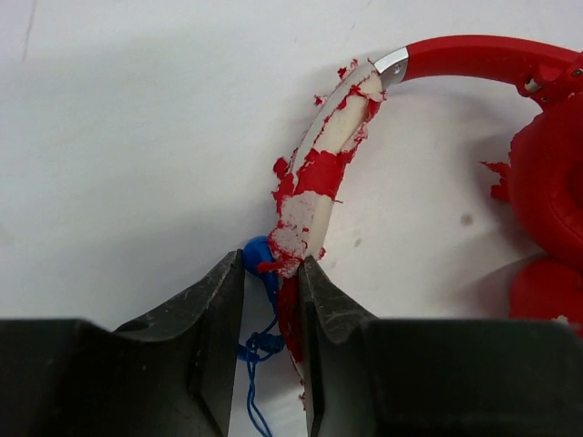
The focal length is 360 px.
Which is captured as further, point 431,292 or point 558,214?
point 431,292

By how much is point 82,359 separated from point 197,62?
0.472ft

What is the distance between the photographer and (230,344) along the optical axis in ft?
0.36

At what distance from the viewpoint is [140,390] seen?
0.172ft

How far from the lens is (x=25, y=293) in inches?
5.53

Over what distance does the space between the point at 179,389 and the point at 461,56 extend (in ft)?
0.47

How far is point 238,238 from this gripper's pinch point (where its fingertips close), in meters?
0.02

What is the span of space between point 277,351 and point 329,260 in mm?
44

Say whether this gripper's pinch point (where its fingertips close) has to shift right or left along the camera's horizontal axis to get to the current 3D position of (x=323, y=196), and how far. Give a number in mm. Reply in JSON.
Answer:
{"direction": "right", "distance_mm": 19}

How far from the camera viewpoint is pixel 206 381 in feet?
0.26

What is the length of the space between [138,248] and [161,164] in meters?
0.04

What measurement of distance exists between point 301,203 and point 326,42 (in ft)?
0.27

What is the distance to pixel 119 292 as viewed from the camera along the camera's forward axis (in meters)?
0.14

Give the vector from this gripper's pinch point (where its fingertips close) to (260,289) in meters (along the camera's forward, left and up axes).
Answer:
(0.001, 0.005, -0.011)

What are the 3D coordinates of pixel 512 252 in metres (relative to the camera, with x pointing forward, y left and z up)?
(0.166, -0.107, -0.014)

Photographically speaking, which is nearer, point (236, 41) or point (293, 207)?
point (293, 207)

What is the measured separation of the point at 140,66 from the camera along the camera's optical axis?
0.495ft

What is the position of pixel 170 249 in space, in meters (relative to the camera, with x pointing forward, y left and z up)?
(0.148, 0.047, -0.012)

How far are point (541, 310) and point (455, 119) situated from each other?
0.09 metres

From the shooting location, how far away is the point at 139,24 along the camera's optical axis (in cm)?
15.2

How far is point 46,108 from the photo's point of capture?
0.14 meters

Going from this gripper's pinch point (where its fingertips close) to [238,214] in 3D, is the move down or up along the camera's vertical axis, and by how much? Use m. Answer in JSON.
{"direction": "up", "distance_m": 0.020}

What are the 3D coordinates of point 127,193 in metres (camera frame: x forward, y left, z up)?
(0.147, 0.065, 0.012)

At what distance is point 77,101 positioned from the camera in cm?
14.7
